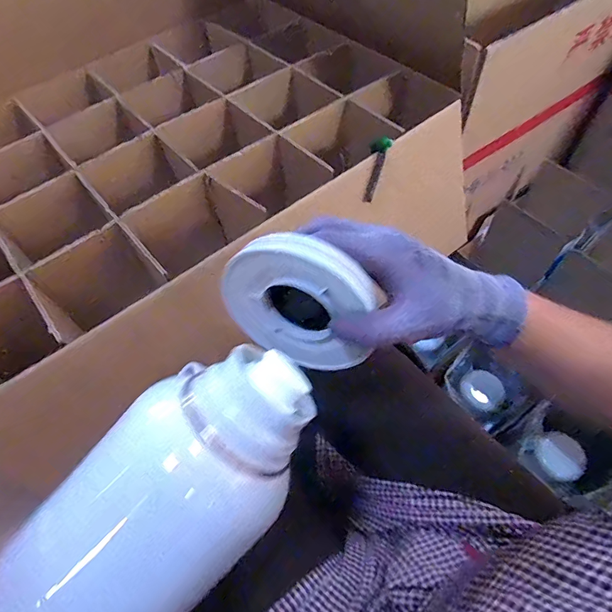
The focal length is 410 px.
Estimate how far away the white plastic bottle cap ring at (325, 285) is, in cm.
32.1
